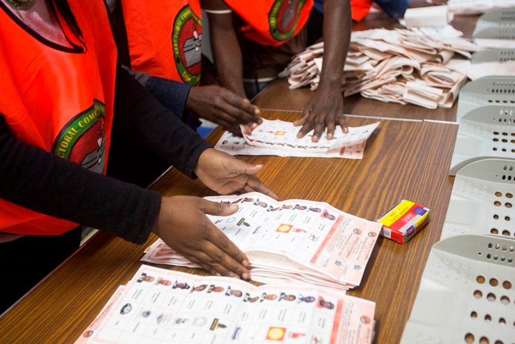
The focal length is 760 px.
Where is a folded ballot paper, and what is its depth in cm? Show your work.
Location: (290, 241)
Edges: (148, 247), (374, 245)
Size in pixels = √((374 − 148)² + (247 − 245)²) = 226 px
Real size ≈ 30.0 cm
Distance from the camera = focal length × real size / size in pixels = 760 × 30.0 / 226 = 100.9 cm
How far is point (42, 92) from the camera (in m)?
0.993
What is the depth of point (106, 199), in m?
0.949
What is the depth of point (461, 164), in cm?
113.3
